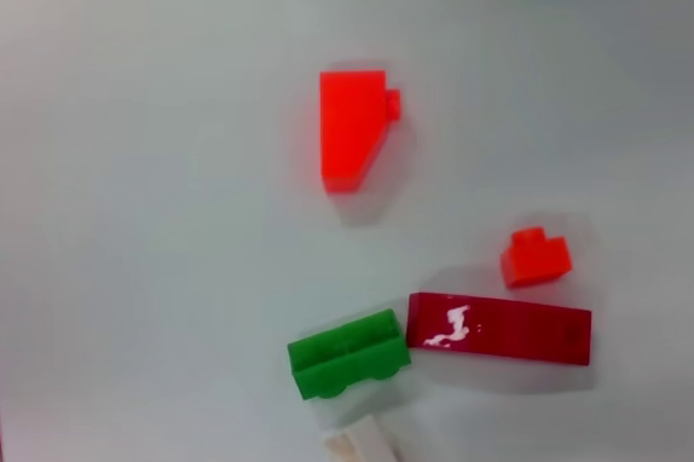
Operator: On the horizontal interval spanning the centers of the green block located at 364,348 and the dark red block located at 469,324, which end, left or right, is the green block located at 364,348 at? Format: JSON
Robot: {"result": "left"}
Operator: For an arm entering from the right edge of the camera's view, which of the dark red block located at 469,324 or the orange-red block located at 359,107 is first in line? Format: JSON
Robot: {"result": "the dark red block"}
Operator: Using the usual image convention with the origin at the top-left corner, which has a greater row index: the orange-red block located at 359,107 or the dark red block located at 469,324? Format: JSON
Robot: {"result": "the dark red block"}
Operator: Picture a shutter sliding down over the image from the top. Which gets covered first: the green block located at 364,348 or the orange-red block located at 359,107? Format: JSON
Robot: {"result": "the orange-red block"}
